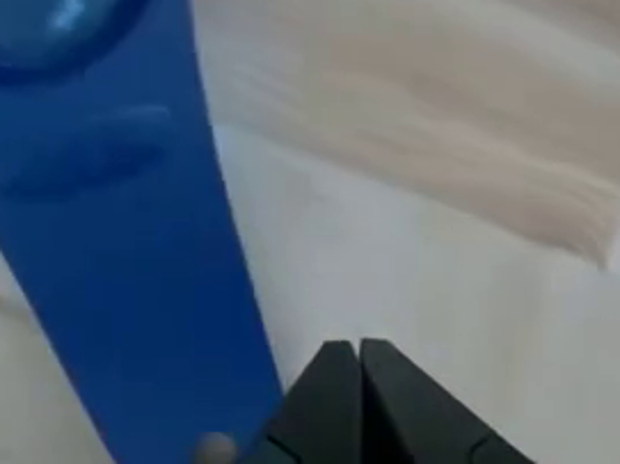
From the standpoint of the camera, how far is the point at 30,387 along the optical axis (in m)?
0.126

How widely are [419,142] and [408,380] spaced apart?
0.208 ft

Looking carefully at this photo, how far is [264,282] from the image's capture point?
0.135m

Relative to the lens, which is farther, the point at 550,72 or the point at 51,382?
the point at 550,72

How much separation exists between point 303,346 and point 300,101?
45 mm

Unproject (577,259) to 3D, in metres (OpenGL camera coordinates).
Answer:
(0.052, -0.006, -0.148)

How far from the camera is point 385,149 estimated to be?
0.142 meters

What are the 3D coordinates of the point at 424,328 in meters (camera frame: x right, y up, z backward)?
(0.021, -0.018, -0.141)

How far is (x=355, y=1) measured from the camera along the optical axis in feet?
0.468

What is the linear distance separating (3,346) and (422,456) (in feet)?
0.275

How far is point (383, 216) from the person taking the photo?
14.1 centimetres

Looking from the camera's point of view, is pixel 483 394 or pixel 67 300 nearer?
pixel 67 300

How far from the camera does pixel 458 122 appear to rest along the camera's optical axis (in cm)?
14.5

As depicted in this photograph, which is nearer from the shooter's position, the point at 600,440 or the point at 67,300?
the point at 67,300

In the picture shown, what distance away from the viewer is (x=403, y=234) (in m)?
0.141

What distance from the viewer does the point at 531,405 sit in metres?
0.144

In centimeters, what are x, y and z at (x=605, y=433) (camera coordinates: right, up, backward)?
(5.8, -4.0, -14.7)

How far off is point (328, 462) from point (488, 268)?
0.084 metres

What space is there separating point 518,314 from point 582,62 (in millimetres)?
52

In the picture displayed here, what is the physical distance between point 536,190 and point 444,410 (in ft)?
0.252

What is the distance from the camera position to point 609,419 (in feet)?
0.484
